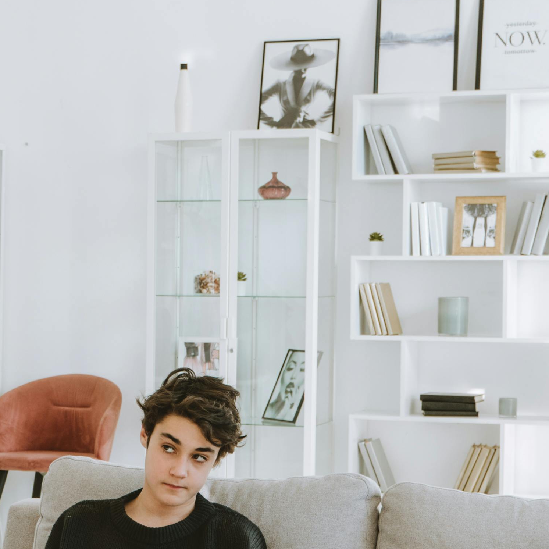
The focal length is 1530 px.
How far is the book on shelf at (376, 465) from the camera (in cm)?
579.3
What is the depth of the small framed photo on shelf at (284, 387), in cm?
579.7
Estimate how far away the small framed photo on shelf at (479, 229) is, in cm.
560.2
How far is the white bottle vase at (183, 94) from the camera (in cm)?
595.3
